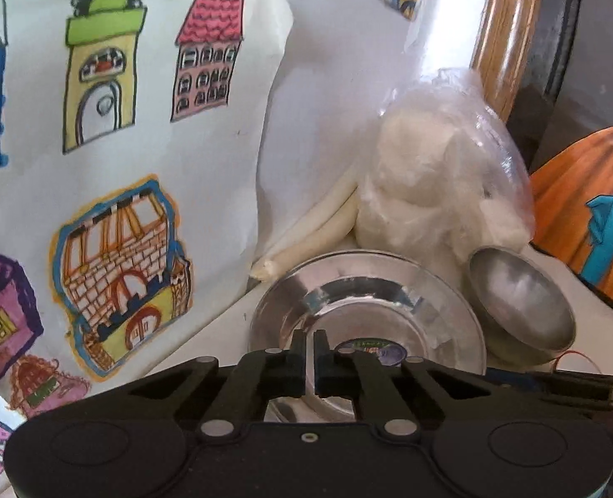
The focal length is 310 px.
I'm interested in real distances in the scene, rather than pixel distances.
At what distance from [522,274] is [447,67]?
0.31 metres

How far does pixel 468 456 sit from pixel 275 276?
198 millimetres

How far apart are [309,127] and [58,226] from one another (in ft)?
0.58

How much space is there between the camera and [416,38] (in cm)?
30.7

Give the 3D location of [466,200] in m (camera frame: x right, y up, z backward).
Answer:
(0.141, 0.044, -0.249)

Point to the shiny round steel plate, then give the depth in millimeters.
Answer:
[389,305], 216 millimeters

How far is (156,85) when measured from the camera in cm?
10.3

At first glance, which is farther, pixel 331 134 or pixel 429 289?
pixel 331 134

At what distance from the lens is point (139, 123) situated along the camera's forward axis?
0.348 ft

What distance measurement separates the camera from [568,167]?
1.524 feet

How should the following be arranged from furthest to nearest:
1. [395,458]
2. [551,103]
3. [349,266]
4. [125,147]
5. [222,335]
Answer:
[551,103]
[349,266]
[222,335]
[125,147]
[395,458]

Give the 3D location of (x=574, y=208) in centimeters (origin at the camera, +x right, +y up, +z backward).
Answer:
(58.0, 9.6, -48.9)

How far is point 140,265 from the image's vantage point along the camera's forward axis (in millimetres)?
140

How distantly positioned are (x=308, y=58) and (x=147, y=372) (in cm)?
22.3

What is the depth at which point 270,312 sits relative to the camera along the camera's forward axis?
8.09 inches

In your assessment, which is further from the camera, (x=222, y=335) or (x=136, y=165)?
(x=222, y=335)

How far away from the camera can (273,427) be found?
0.06 m

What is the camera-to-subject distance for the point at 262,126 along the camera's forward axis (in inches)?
6.83
